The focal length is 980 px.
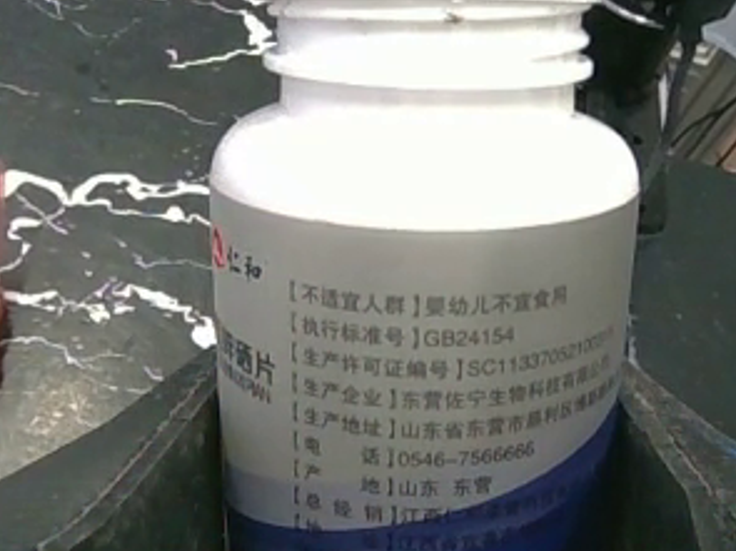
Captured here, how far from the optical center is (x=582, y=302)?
0.332ft

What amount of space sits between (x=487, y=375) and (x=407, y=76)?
0.101 feet

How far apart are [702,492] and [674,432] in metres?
0.017

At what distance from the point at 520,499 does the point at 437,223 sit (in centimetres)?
3.3

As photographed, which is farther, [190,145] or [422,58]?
[190,145]

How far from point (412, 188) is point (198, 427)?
0.136 ft

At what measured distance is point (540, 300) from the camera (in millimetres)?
98

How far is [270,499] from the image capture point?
0.363 feet

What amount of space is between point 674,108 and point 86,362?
30.1cm

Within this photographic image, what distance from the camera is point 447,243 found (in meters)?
0.093

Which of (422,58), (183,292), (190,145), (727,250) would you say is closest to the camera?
(422,58)

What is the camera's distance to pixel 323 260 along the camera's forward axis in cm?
9.6

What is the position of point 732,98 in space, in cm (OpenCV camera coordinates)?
(19.6, -9.5, 51.3)

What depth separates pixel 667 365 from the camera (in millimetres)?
419

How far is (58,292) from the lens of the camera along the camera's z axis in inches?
15.11

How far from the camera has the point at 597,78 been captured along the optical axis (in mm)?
462

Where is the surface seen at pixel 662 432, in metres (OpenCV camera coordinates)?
(0.032, 0.017, 0.106)

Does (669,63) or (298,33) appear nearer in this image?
(298,33)

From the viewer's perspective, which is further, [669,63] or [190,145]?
[669,63]

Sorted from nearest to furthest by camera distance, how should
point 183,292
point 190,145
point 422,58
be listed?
point 422,58, point 183,292, point 190,145

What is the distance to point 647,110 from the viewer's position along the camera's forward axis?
1.552ft

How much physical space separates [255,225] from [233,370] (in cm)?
1.9

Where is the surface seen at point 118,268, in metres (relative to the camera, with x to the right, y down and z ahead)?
(-0.098, -0.003, 0.394)
